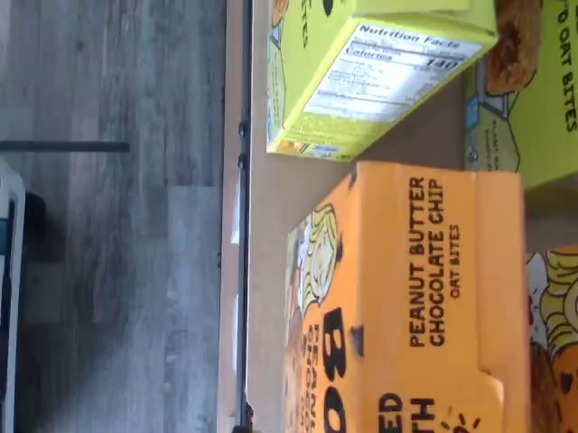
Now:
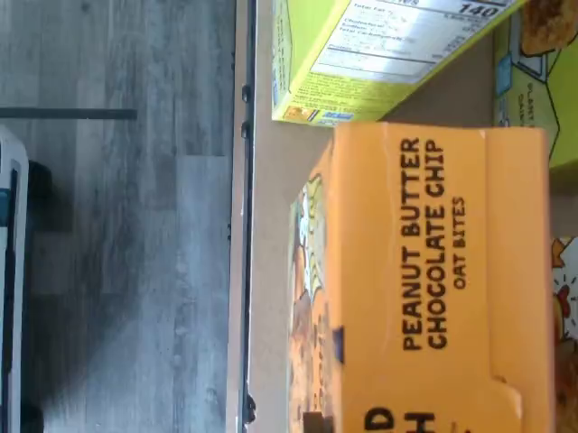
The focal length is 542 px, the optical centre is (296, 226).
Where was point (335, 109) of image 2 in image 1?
[323, 143]
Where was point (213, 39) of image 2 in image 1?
[204, 75]
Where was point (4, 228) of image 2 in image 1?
[3, 256]
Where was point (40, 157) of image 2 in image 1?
[34, 188]
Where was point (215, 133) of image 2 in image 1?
[205, 165]
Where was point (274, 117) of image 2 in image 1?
[268, 150]
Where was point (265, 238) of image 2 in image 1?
[262, 258]
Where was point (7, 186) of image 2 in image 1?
[5, 216]
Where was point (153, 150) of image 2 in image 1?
[145, 180]
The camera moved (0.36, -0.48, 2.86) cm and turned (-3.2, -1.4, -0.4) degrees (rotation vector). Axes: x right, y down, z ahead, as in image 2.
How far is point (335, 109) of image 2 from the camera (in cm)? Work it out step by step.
Match in image 1: (323, 143)
Lens distortion: small
With the camera's turn undone = (323, 143) rotated by (3.2, 1.4, 0.4) degrees = (337, 112)
Disparity in y = 112 - 109 = 3 px, too small to triangulate
Estimated depth ≈ 24.7 cm
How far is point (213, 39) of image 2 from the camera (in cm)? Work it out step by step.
Match in image 1: (204, 75)
Lens distortion: small
With the camera's turn undone = (204, 75) rotated by (3.2, 1.4, 0.4) degrees = (217, 42)
Disparity in x = 217 - 213 = 4 px, too small to triangulate
Estimated depth ≈ 101.9 cm
